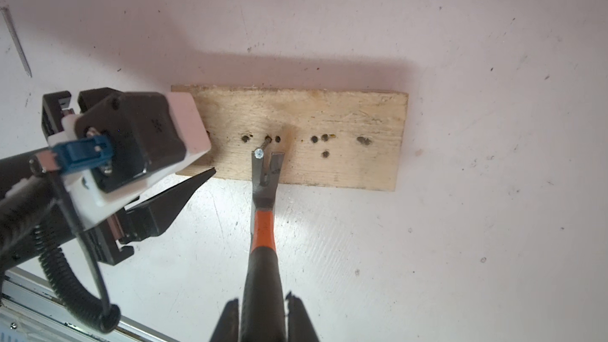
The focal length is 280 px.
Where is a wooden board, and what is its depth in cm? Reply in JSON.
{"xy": [349, 159], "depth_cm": 24.6}
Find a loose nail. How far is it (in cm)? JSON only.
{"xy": [16, 40], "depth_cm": 30.3}
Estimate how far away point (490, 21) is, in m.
0.24
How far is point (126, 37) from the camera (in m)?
0.29
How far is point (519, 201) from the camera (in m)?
0.27
